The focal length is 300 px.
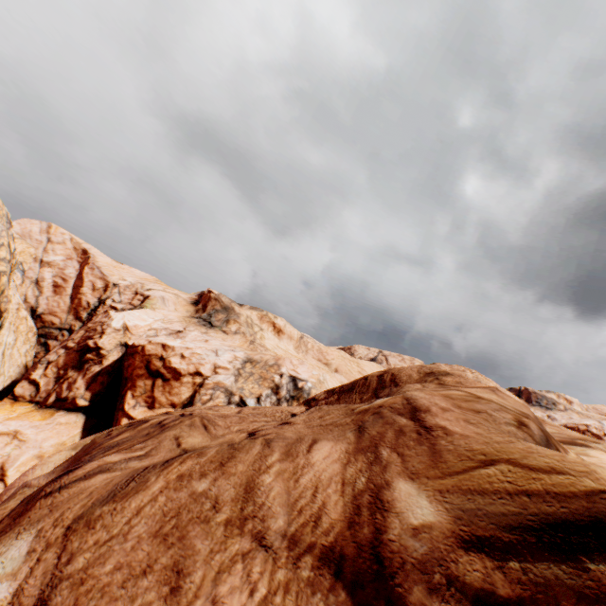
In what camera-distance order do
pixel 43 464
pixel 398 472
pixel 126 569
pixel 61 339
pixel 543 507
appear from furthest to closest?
pixel 61 339, pixel 43 464, pixel 398 472, pixel 543 507, pixel 126 569

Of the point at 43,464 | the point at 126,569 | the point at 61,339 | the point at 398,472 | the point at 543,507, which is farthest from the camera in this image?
the point at 61,339

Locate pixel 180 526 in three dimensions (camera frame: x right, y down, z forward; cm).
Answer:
(-188, 344, 465)

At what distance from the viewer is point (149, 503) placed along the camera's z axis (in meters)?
4.97

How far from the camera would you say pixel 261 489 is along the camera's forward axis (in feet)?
17.1

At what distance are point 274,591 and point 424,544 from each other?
2186mm

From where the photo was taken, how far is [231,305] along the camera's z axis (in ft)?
132

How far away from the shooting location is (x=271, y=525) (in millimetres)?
4762

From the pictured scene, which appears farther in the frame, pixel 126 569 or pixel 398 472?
pixel 398 472

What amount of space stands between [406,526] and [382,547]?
18.3 inches

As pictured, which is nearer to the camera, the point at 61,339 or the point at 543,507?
the point at 543,507

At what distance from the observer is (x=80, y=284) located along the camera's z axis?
116ft

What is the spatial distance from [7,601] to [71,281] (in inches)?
1586

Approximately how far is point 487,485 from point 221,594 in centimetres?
425

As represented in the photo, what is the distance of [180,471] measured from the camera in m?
5.56

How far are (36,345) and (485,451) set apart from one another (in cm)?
4229

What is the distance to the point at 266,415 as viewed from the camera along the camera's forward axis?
11.2 metres

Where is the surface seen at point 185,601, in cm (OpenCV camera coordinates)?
(-152, 386, 391)

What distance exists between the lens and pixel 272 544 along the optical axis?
459 cm

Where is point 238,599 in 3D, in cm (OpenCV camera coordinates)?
(-86, 396, 404)

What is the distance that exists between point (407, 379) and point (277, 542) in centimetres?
922

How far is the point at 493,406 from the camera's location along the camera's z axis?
799cm
